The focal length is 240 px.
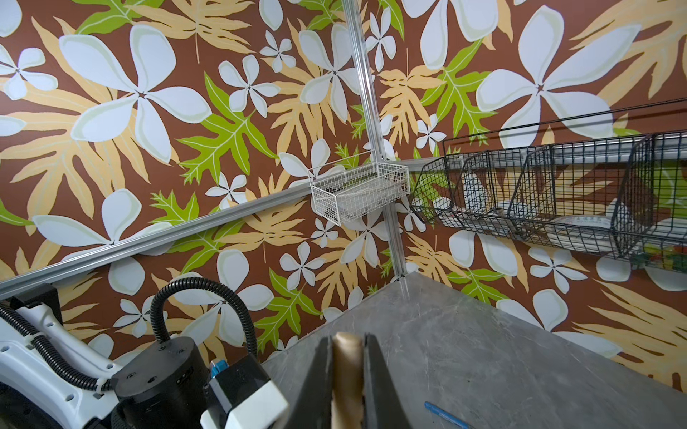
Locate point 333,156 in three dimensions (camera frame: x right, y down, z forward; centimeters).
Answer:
(-2.7, -17.4, 77.5)

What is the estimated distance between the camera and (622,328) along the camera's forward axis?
440mm

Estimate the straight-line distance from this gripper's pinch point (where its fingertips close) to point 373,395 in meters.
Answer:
0.030

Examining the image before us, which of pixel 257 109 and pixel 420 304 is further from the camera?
pixel 420 304

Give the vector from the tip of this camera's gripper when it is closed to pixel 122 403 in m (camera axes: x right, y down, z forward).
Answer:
(-0.173, 0.088, 0.094)

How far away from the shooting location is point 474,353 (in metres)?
0.546

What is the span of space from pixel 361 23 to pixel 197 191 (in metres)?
0.666

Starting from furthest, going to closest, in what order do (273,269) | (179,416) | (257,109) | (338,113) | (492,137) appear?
(338,113) > (273,269) > (257,109) > (492,137) > (179,416)

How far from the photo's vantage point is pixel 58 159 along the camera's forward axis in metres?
0.475

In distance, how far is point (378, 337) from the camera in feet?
2.172

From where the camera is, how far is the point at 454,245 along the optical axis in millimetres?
715

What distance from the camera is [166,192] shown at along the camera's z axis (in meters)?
0.568

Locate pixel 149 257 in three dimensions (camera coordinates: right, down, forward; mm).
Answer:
(-453, 97, 568)

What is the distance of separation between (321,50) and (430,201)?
20.90 inches

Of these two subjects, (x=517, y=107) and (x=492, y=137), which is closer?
(x=517, y=107)

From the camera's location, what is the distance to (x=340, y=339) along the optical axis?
0.089 meters

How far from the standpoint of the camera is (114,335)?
552mm

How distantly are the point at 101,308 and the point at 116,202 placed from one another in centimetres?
22.4

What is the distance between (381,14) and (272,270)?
2.463 feet

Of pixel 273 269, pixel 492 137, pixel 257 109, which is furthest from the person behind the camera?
pixel 273 269

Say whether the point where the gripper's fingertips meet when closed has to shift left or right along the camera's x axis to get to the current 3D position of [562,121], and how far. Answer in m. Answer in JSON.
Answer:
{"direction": "right", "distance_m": 0.378}

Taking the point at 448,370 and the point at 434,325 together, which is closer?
the point at 448,370

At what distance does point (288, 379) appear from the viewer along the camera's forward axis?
61.1 cm

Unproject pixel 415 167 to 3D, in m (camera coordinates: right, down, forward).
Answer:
(0.217, -0.126, 0.705)

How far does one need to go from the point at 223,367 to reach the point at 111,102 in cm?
60.7

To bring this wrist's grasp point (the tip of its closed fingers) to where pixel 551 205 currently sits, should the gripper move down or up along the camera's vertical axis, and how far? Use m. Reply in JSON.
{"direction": "up", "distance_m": 0.065}

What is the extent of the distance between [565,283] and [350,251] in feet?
1.838
